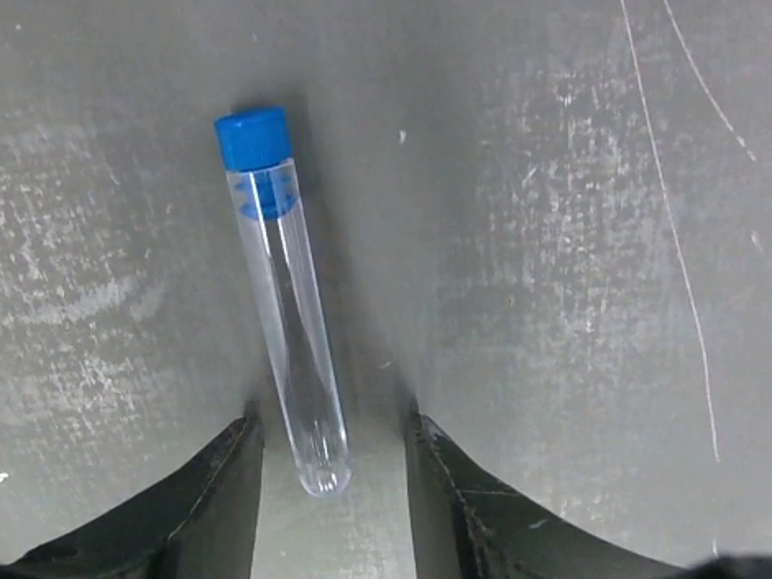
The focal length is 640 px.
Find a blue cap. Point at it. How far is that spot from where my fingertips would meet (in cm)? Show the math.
Where the fingertips would meet: at (331, 432), depth: about 14.9 cm
Blue cap: at (255, 135), depth: about 11.3 cm
Ahead = object depth - fingertip depth = 11.3 - 14.9 = -3.6 cm
Right of the fingertips: about -1.4 cm
Down from the fingertips: about -5.7 cm
Total distance = sqrt(ahead^2 + right^2 + down^2) = sqrt((-3.6)^2 + (-1.4)^2 + (-5.7)^2) = 6.9 cm
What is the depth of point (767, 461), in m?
0.156
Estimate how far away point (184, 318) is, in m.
0.138
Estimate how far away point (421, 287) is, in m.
0.136
